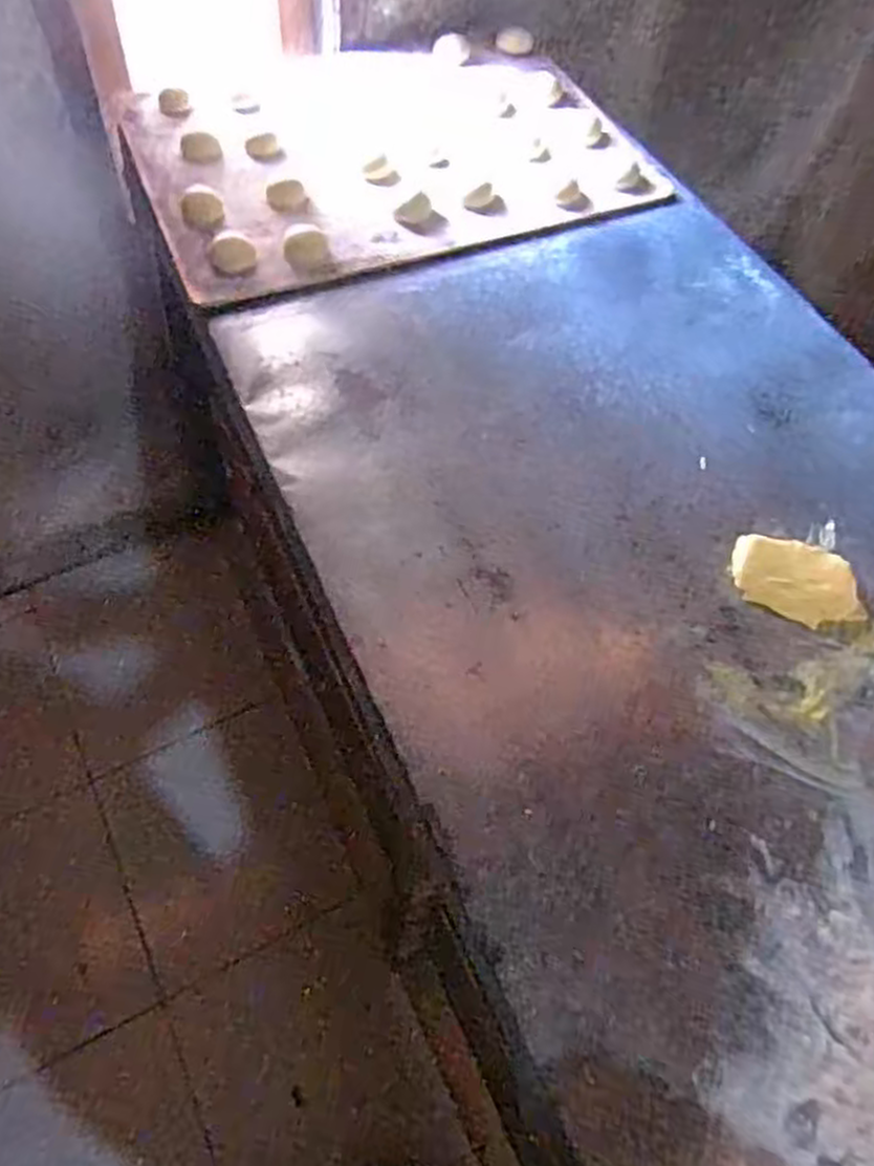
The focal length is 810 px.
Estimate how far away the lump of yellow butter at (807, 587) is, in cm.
68.7
